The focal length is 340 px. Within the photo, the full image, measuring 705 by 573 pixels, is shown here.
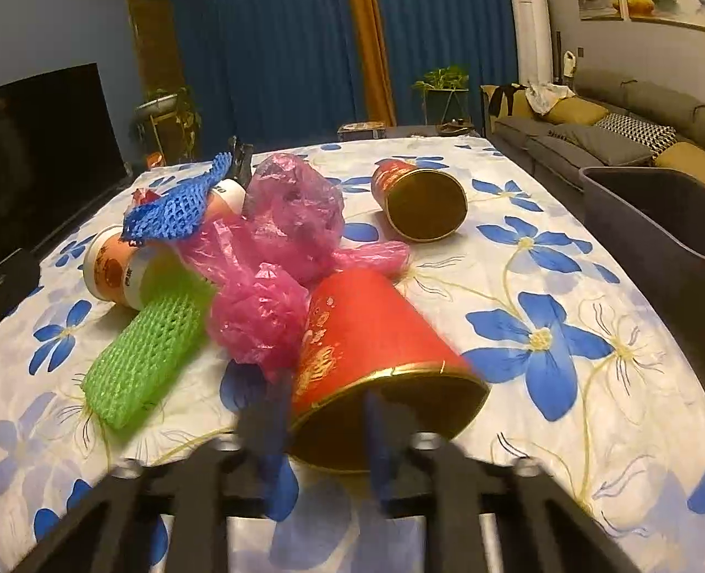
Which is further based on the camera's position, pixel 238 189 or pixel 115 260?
pixel 238 189

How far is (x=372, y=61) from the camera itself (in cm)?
268.5

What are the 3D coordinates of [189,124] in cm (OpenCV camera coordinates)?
(-114.5, -117.8, 203.9)

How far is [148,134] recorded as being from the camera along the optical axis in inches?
75.88

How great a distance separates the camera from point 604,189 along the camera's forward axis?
0.265 m

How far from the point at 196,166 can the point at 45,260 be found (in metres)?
0.384

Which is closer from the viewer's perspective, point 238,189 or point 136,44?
point 238,189

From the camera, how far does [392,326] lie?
5.07 inches

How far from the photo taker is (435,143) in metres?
0.574

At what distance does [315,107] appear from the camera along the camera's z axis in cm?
297.4

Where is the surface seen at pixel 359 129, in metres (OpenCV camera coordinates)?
(0.047, -0.835, 1.682)

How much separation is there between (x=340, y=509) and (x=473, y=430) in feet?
0.236

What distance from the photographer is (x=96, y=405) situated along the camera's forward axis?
0.150 metres

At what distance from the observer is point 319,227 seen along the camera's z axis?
0.246 m

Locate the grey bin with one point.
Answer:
(683, 233)

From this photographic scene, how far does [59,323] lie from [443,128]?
105.7 cm

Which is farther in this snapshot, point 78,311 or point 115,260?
point 78,311

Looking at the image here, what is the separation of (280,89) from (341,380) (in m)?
3.420
